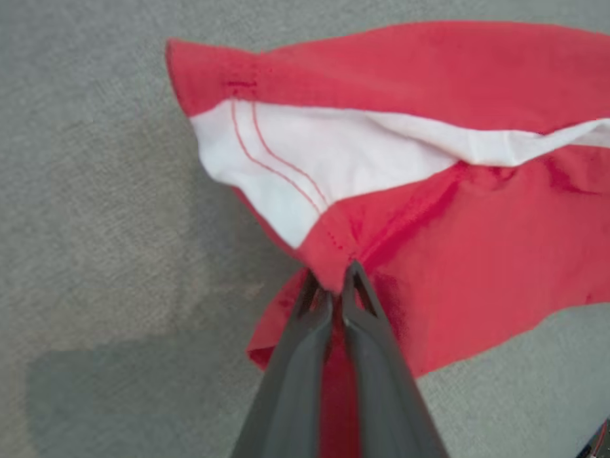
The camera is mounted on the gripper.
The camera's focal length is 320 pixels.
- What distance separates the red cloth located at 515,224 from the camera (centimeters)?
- 17.3 centimeters
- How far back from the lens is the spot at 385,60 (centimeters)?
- 16.3 centimeters
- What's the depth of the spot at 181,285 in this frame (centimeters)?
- 14.4 centimeters
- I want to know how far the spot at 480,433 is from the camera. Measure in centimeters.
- 18.6 centimeters
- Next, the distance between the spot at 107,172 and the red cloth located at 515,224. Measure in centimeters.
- 20.5 centimeters
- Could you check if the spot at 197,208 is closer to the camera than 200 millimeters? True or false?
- true
